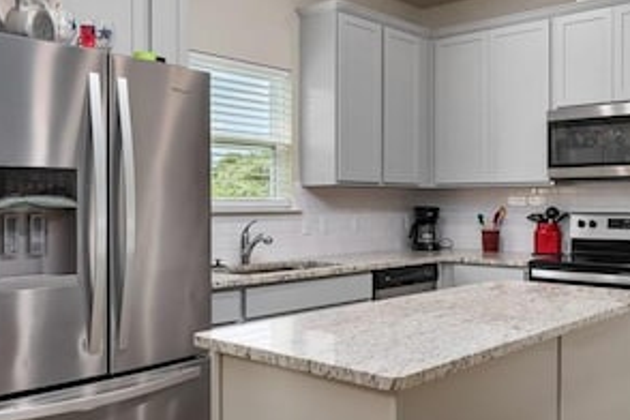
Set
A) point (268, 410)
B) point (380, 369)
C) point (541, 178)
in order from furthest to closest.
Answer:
point (541, 178)
point (268, 410)
point (380, 369)

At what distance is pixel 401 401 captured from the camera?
1457 millimetres

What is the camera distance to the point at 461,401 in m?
1.61

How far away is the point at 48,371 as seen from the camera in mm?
2497

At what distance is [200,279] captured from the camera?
2908 millimetres

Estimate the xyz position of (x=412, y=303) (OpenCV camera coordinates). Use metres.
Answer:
(0.32, 0.30, 2.25)

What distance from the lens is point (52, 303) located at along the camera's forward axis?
8.20 ft

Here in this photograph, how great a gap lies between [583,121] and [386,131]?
1.28 metres

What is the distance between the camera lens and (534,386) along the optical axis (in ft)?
6.10

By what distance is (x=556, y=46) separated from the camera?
423 centimetres

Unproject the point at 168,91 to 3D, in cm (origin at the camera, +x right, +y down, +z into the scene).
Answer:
(-56, -47, 281)

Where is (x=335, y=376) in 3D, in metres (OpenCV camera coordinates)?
(0.05, 0.35, 1.49)

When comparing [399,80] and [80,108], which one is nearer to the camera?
[80,108]

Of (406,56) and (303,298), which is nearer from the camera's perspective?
(303,298)

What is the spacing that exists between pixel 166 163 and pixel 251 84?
162 cm

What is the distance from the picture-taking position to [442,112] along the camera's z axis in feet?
16.0

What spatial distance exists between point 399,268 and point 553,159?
1203 millimetres

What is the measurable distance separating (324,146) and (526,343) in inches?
111

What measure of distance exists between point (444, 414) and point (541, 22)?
340cm

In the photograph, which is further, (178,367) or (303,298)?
(303,298)

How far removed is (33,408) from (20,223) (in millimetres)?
614

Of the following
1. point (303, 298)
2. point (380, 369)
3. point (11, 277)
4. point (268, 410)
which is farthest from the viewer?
point (303, 298)

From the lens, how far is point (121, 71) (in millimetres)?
2660
